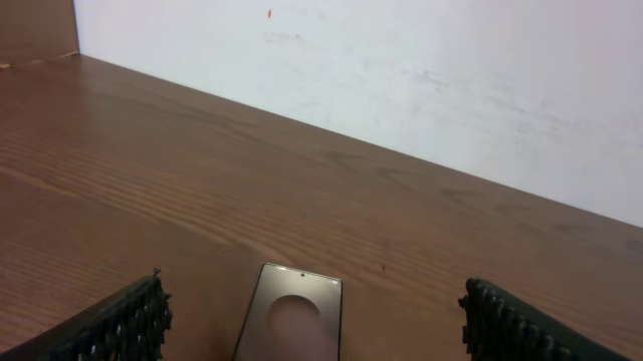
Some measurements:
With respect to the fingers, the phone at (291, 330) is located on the left.
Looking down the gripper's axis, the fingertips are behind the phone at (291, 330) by 4in.
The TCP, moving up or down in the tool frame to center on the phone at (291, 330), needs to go 6in down.
